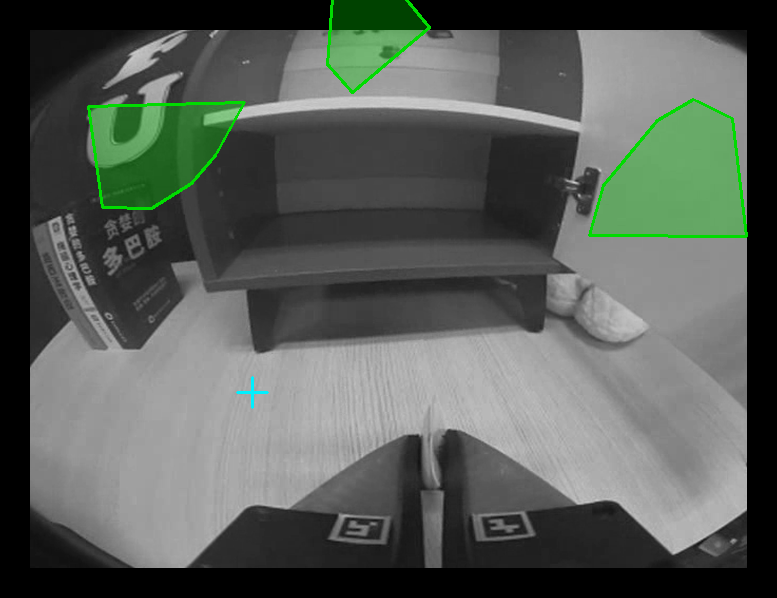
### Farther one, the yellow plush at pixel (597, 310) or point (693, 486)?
the yellow plush at pixel (597, 310)

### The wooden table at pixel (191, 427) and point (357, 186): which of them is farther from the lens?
point (357, 186)

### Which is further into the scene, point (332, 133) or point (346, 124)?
point (332, 133)

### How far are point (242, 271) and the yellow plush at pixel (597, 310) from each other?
0.459 m

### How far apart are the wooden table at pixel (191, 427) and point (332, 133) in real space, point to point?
0.583 m

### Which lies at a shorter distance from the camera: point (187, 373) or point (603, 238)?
point (603, 238)

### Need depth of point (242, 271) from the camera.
0.402 m

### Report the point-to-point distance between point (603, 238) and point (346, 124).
0.393 m

